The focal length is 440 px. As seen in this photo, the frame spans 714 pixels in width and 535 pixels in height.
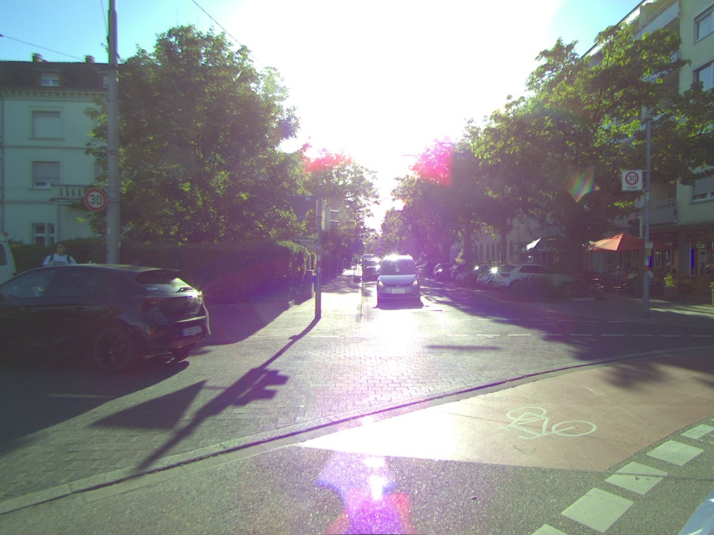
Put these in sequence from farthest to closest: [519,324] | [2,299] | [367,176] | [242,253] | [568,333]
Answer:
[367,176] → [242,253] → [519,324] → [568,333] → [2,299]

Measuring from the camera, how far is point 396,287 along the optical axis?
55.9 feet

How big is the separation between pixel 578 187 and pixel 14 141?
3741 centimetres

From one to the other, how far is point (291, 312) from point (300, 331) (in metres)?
2.71

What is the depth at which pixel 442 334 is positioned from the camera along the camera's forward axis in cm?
924

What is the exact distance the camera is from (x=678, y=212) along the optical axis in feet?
84.3

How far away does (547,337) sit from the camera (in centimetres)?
877

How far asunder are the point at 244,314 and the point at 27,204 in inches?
1183

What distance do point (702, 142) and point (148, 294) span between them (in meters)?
16.1

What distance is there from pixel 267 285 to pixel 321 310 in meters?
1.79

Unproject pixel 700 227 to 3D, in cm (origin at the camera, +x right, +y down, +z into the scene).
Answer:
(1792, -200, 2230)

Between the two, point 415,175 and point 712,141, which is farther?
point 415,175

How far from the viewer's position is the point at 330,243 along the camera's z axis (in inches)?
2189

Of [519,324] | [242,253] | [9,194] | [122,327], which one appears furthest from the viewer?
[9,194]

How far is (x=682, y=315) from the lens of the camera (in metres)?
12.5

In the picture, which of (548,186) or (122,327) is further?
(548,186)

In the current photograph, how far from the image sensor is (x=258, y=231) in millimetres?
17850

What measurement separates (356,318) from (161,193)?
9.35 m

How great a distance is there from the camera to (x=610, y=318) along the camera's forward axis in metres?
12.1

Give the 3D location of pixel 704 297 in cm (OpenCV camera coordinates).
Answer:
(1445, 120, 1782)

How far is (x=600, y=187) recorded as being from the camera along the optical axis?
16748 mm

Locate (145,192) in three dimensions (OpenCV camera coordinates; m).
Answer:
(-7.47, -2.56, 16.00)

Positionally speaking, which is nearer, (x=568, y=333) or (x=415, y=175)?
(x=568, y=333)
